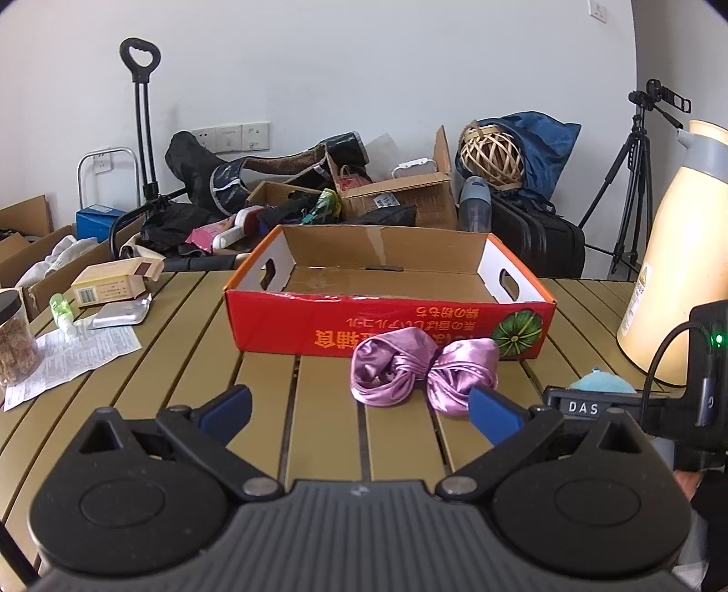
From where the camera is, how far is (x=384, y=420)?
0.880 ft

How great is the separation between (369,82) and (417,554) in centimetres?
107.7

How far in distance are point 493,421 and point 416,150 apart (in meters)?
1.002

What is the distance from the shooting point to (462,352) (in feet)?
0.832

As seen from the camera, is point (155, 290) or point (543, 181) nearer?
point (155, 290)

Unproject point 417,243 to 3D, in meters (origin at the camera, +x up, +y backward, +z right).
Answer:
(0.092, -0.513, 0.086)

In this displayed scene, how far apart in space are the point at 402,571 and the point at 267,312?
0.954ft

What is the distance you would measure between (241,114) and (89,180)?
644mm

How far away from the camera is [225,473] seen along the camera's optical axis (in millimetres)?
63

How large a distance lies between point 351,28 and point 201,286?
2.891 feet

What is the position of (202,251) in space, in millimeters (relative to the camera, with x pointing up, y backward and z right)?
(101, -597, -306)

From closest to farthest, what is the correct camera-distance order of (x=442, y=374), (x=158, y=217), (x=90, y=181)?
(x=442, y=374)
(x=158, y=217)
(x=90, y=181)

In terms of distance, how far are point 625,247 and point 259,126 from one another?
52.92 inches

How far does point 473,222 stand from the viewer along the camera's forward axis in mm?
653

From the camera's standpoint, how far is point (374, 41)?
2.615 feet

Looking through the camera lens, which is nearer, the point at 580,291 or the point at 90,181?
the point at 580,291

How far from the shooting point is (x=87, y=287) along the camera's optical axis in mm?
391

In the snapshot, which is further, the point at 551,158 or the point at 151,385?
the point at 551,158

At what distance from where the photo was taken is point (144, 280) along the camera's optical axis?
474 mm

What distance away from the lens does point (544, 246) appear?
525 millimetres

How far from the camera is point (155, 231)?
0.613 meters

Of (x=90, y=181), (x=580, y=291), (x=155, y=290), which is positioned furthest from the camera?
(x=90, y=181)

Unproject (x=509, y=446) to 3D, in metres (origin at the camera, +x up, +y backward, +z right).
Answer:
(-0.035, -0.072, 0.036)
